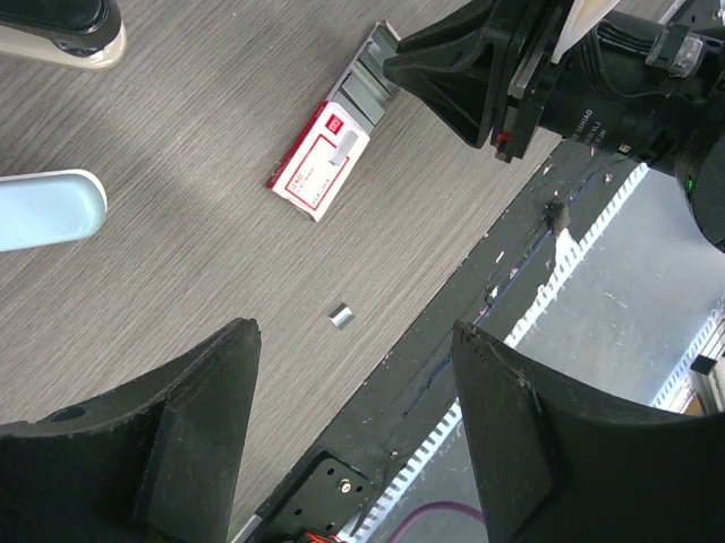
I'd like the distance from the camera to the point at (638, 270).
Depth: 21.5 in.
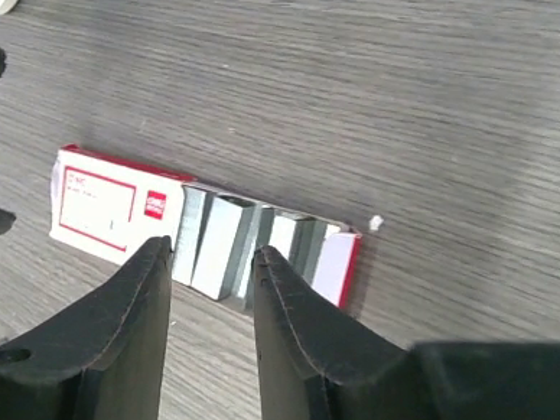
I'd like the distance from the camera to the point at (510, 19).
Depth: 6.2 in.
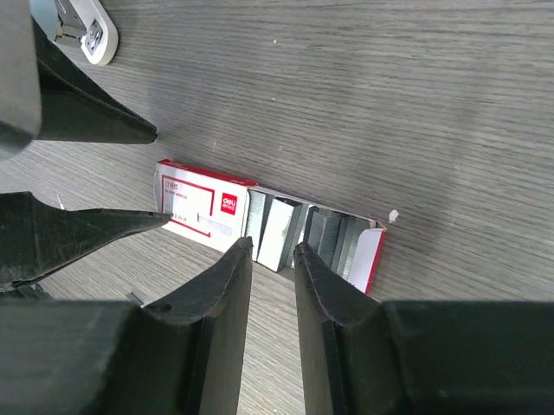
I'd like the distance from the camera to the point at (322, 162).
Depth: 6.1 in.
